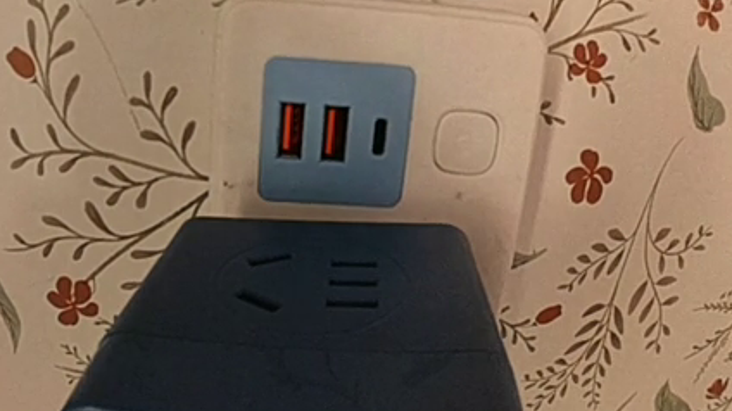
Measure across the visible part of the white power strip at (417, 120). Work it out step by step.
True span ≈ 7.8 cm
Opposite edges: (213, 58), (531, 156)
Span in the image = sqrt((531 - 213)^2 + (156 - 58)^2) = 333 px
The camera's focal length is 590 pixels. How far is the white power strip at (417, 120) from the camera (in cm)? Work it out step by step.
Distance = focal length * true span / span in the image = 590 * 7.8 / 333 = 13.8 cm
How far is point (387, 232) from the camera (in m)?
0.11
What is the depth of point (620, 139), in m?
0.16
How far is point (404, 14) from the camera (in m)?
0.13
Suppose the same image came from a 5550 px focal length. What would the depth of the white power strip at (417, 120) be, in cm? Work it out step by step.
Distance = focal length * true span / span in the image = 5550 * 7.8 / 333 = 130.0 cm
